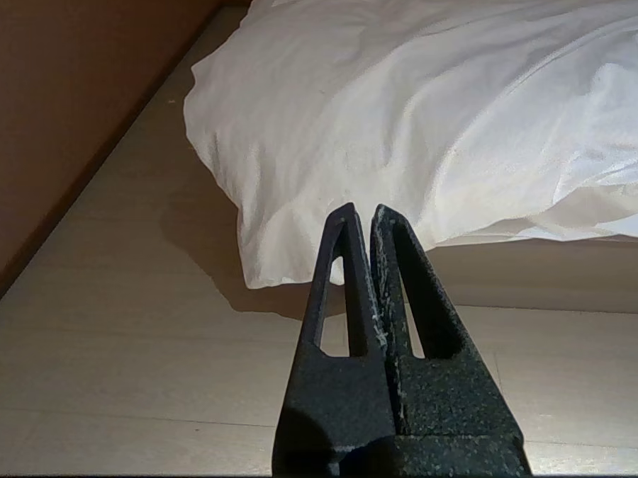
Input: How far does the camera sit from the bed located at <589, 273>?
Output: 0.978m.
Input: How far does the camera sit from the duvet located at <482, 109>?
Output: 0.648m.
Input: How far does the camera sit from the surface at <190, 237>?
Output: 1.286m.
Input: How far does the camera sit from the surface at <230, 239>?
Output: 1.272m.
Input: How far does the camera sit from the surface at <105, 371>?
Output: 1.008m.
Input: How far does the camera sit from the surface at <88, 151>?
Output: 1.497m.
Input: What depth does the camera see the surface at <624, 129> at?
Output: 0.624m.
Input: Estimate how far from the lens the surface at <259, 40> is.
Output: 0.784m.
